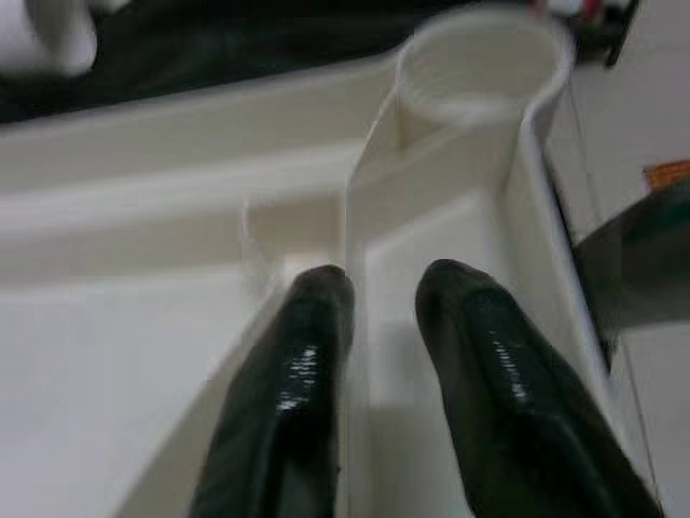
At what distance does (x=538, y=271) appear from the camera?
116mm

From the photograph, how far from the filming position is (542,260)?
0.114 meters

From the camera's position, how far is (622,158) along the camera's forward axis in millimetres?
859

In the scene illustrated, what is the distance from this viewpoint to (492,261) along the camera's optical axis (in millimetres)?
139

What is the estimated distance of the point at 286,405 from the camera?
0.204ft

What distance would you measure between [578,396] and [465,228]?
92 mm

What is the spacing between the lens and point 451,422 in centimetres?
7.4

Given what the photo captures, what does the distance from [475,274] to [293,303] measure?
0.035 m

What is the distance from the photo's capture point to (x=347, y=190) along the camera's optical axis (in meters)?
0.139

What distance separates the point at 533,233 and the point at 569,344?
35 mm

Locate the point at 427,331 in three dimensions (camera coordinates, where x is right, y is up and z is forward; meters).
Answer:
(0.015, -0.015, 0.086)

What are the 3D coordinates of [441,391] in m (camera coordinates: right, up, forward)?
(0.017, -0.025, 0.080)

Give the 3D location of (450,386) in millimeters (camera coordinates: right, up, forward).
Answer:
(17, -22, 74)

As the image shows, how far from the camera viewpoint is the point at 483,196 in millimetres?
147

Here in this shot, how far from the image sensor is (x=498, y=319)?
0.221 feet

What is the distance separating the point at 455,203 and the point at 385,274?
35 mm
